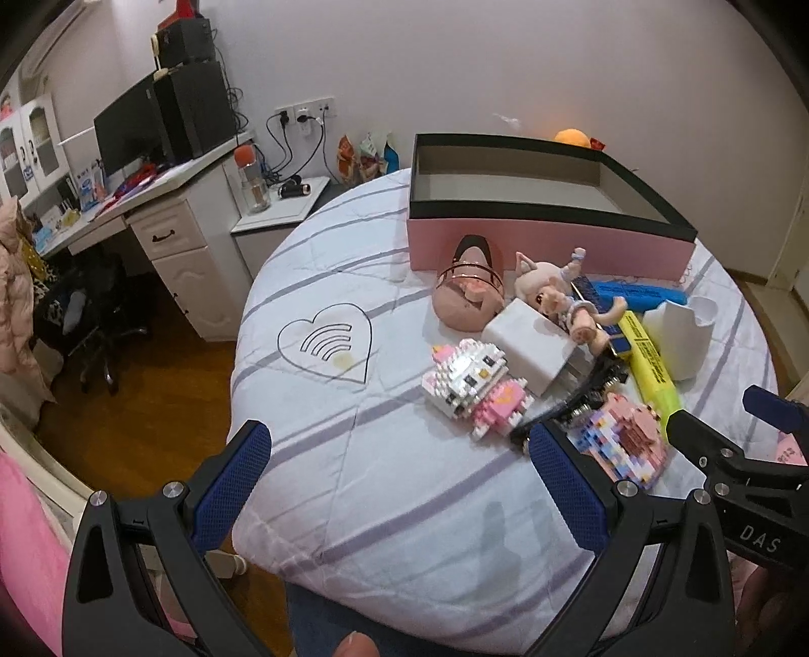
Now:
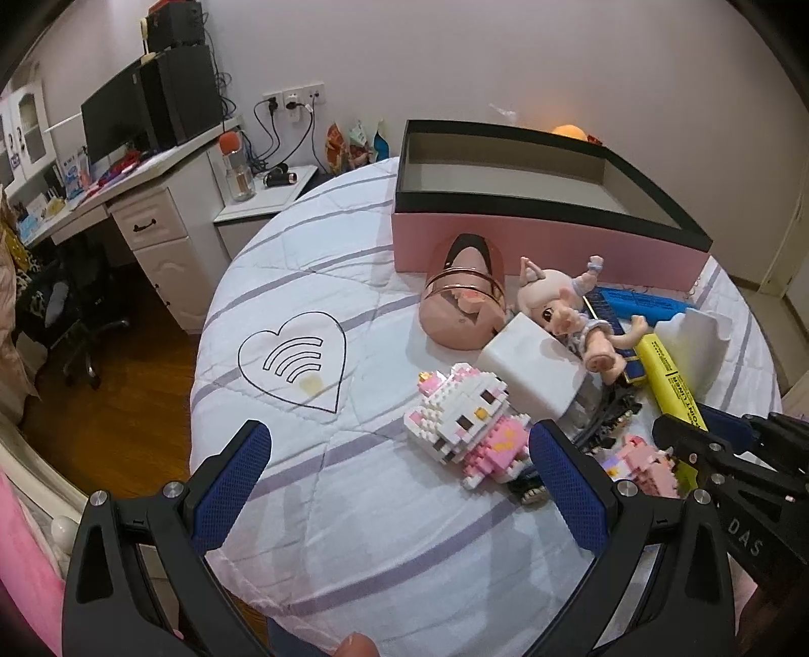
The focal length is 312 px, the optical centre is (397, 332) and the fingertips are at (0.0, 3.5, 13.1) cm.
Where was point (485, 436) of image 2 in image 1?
[488, 392]
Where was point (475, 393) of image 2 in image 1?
[478, 359]
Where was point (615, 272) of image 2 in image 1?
[607, 265]
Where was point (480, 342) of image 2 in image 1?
[483, 323]
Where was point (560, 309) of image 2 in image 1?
[549, 292]
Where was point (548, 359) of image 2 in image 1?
[541, 334]
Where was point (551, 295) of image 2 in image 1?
[542, 282]
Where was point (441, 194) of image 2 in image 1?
[449, 202]
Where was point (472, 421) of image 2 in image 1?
[476, 380]
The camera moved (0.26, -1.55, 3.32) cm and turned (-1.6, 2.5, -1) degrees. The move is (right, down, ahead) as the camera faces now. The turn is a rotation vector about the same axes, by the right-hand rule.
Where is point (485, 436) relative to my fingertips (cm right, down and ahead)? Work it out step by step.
Match in image 1: (488, 392)
Lens distortion: too large to triangulate
Depth ≈ 11.9 cm
Right of the camera ≈ 3.6 cm
Down from the camera ≈ 4.2 cm
From the fingertips = (right, down, depth) - fingertips = (3.6, 4.2, 11.9) - (0.0, 3.5, 13.1) = (3.6, 0.7, -1.2) cm
Would closing now pinch that exact spot? maybe
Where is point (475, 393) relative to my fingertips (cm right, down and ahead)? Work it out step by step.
Match in image 1: (478, 359)
Lens distortion: small
Without the rotation = (478, 359) rotated by (1.6, -2.5, 1) degrees = (463, 351)
Parallax in y = 351 - 393 = -42 px
Pixels from centre = 351 - 332 = 19 px
Depth = (focal length × move down - pixels from centre × move ahead) / parallax = (312 × (-1.55) - 19 × 3.32) / (-42) = (-483.6 - 63.08) / (-42) = -546.68 / (-42) = 13.0 cm
Right of the camera ≈ 3.4 cm
Down from the camera ≈ 2.6 cm
From the fingertips = (right, down, depth) - fingertips = (3.4, 2.6, 13.0) - (0.0, 3.5, 13.1) = (3.4, -0.9, -0.1) cm
Would closing now pinch that exact spot? maybe
